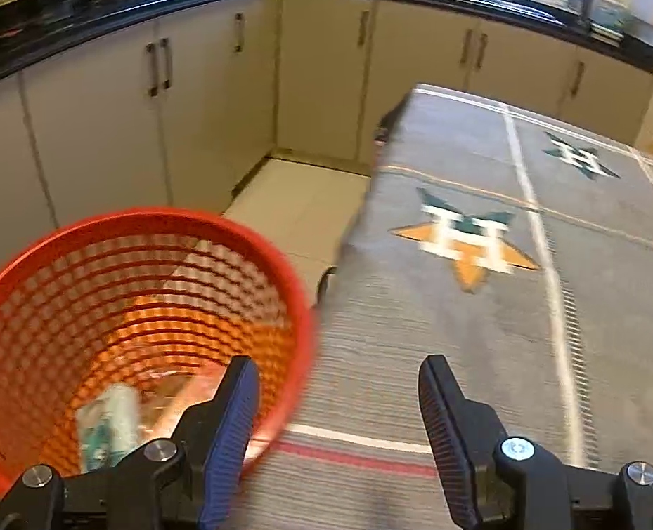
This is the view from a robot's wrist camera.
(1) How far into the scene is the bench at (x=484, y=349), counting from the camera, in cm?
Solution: 21.2 centimeters.
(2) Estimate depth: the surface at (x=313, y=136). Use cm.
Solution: 170.4 centimeters.
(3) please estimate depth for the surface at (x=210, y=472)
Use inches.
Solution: 3.0 inches.
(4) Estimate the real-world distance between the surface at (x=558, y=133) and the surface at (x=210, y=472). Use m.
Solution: 0.563 meters.
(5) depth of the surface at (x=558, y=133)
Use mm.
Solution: 484 millimeters.
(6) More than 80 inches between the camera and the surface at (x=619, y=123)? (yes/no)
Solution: No.
